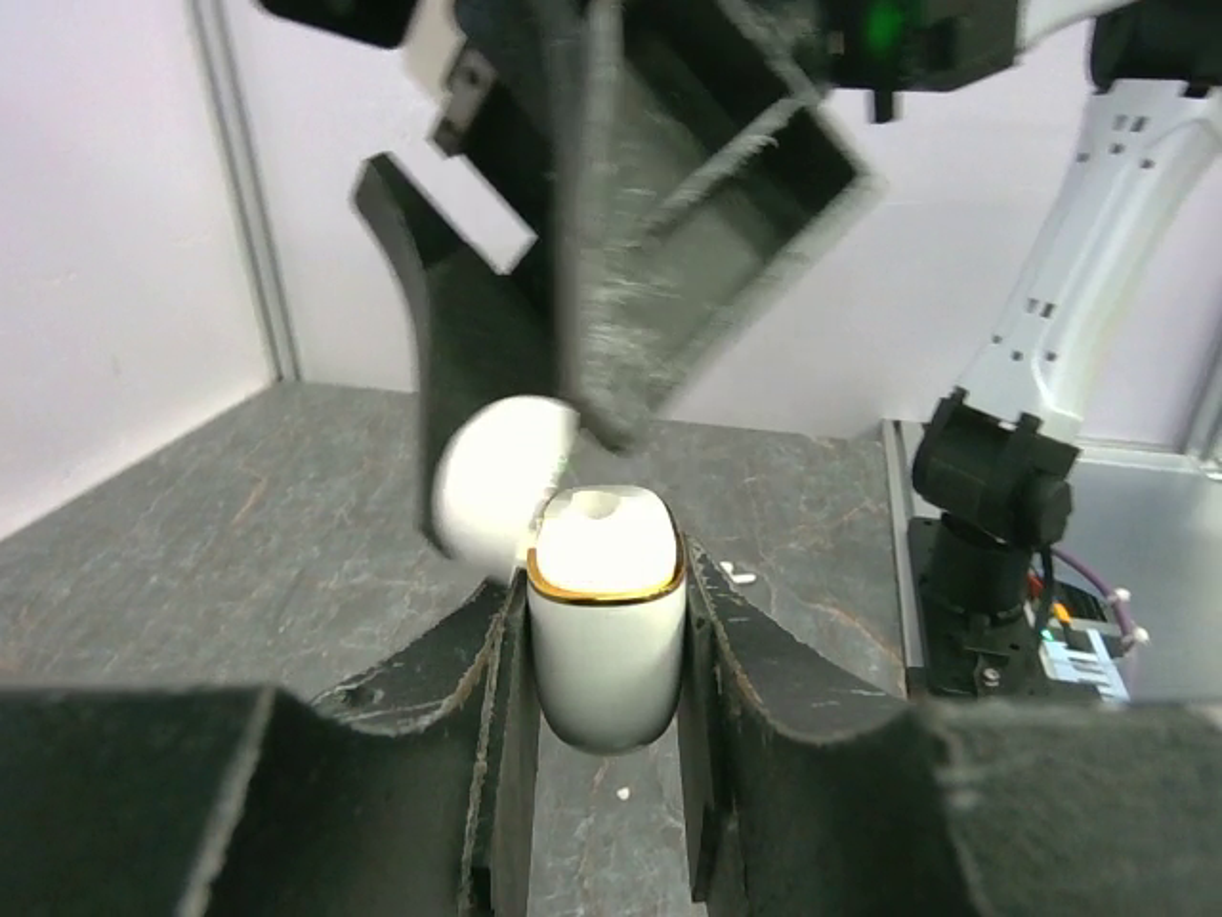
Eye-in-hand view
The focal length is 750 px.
Q: Width of the earbud at (604, 562) please. (in centimeters)
A: 2.1 centimetres
Q: Next: overall length of the earbud at (604, 562).
(a) 3.8 centimetres (b) 2.4 centimetres
A: a
